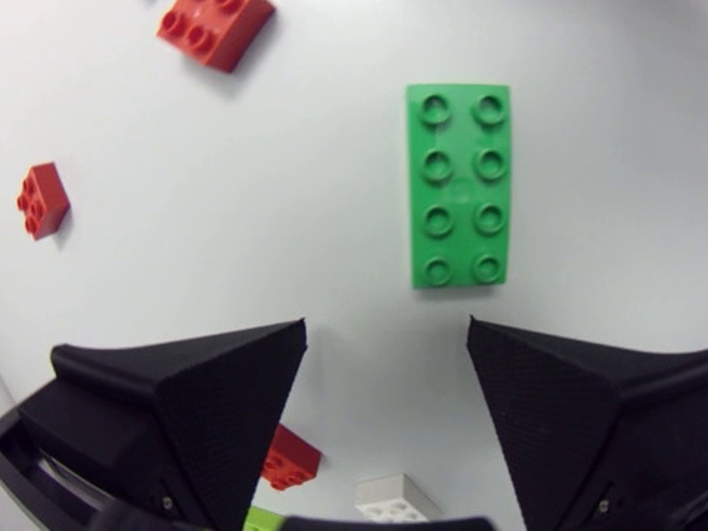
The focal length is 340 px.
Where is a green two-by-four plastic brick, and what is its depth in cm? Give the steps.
Location: (460, 185)
Endpoints: (409, 187), (510, 184)
Apparent size = sqrt((510 - 409)**2 + (187 - 184)**2) = 101 px
Real size ~ 3.1 cm
Distance = focal length * real size / apparent size = 340 * 3.1 / 101 = 10.4 cm
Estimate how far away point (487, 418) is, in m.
0.147
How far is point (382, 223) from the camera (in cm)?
12.0
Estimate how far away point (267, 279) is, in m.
0.129
